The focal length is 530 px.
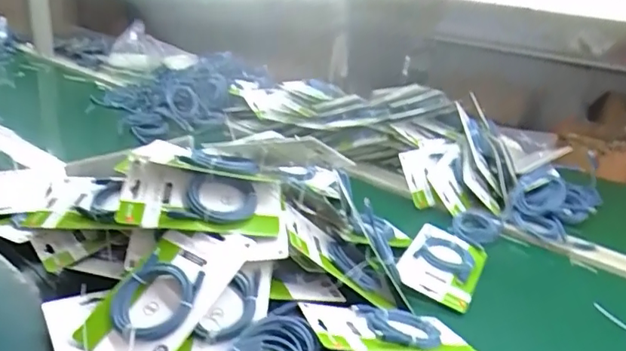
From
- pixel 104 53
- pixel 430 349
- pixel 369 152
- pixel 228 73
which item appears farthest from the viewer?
pixel 104 53

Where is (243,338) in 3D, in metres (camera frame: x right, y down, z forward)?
(-0.069, 0.163, 0.530)

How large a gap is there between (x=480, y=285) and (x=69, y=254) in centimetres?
53.5

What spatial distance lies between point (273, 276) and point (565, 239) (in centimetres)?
51.1

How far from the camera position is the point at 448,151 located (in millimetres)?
991

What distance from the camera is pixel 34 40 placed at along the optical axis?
177.6 centimetres

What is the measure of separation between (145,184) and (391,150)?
1.929ft

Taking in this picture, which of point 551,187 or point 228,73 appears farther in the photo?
point 228,73

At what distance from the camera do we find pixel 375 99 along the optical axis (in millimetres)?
1085

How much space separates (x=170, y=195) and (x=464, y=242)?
0.45 metres

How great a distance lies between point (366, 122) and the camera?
1083mm

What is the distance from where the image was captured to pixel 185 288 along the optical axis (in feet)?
1.77

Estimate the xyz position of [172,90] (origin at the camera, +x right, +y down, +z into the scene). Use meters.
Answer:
(-0.362, -0.221, 1.368)

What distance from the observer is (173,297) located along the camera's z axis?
54.1 cm

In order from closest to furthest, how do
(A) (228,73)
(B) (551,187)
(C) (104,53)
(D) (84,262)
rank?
(D) (84,262) < (B) (551,187) < (A) (228,73) < (C) (104,53)

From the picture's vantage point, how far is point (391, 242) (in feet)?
2.62

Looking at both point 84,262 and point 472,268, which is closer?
point 84,262

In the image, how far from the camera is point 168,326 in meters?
0.52

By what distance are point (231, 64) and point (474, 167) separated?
0.71m

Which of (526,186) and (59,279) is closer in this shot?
(59,279)

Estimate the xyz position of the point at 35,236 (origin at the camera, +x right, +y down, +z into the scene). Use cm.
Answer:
(-34.6, 7.6, 66.3)

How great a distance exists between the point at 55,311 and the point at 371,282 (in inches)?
13.82

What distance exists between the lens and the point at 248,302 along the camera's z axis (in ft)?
1.87
